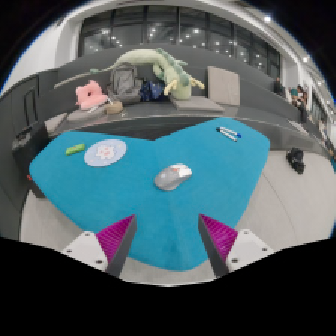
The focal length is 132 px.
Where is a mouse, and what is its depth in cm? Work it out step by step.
Position in the image: (173, 177)
Opposite edges: (158, 187), (186, 166)
Size in the image = sqrt((186 - 158)^2 + (187 - 166)^2) = 35 px
Real size: about 11.2 cm
Depth = focal length * real size / size in the image = 132 * 11.2 / 35 = 42.2 cm
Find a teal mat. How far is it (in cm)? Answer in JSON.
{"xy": [143, 203], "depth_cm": 35.4}
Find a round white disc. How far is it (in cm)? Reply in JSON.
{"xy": [105, 152], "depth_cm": 52.3}
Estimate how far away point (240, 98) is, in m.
1.394
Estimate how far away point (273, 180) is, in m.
1.007
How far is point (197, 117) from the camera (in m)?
0.923
